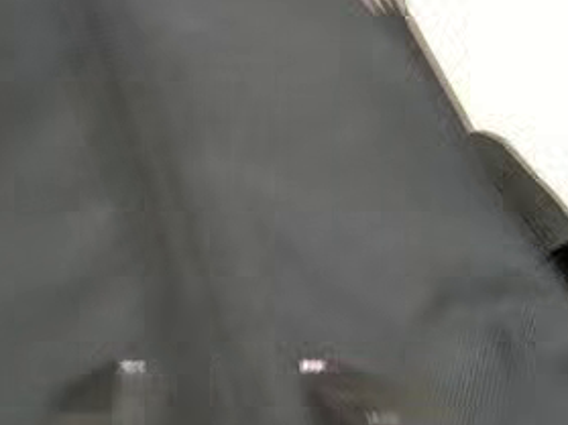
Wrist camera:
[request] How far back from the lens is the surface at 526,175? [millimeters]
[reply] Its depth is about 240 mm.
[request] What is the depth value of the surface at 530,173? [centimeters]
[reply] Looks like 24.2 cm.
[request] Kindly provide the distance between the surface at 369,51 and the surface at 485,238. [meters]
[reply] ~0.071 m
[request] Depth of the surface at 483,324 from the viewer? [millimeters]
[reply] Approximately 182 mm.
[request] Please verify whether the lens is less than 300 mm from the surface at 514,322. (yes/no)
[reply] yes
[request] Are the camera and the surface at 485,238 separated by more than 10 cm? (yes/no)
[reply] yes
